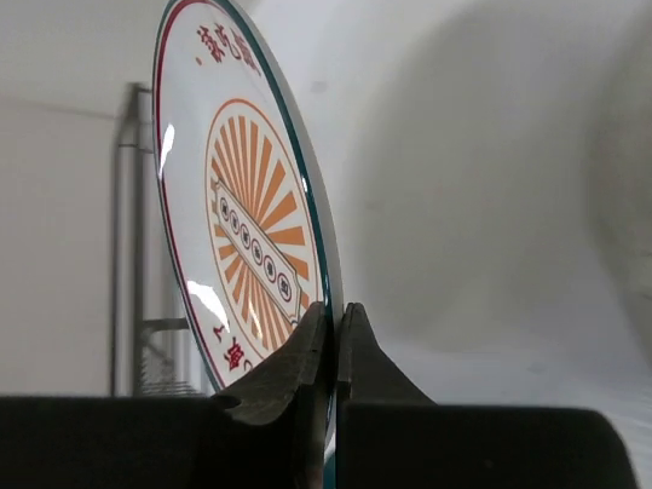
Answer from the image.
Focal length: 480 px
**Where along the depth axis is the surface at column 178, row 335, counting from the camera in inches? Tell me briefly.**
23.8 in.

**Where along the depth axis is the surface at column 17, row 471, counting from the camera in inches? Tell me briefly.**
1.2 in.

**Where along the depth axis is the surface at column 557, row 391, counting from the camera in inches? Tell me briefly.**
6.5 in.

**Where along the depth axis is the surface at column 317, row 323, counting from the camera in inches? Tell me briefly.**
4.7 in.

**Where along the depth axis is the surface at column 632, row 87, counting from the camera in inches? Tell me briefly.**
5.7 in.

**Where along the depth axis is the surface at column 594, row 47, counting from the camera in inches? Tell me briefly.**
6.1 in.

